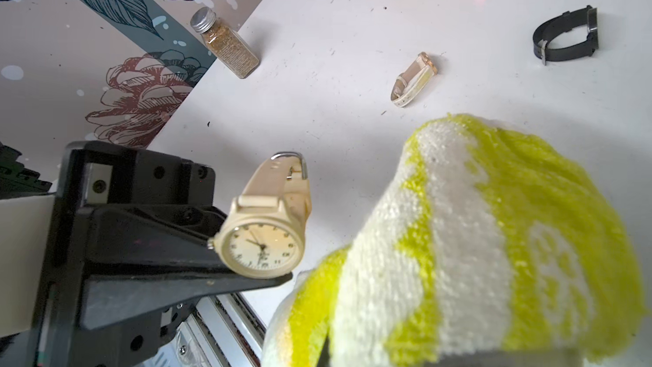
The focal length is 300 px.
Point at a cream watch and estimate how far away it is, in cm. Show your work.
Location: (259, 243)
Endpoints: (237, 196), (305, 234)
Span in the image = √((305 − 237)² + (234 − 196)²) = 78 px
Physical span ≈ 2.9 cm
Depth = focal length × physical span ÷ span in the image = 300 × 2.9 ÷ 78 = 11.2 cm
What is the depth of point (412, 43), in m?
0.432
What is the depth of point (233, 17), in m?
0.692
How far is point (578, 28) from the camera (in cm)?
34.1
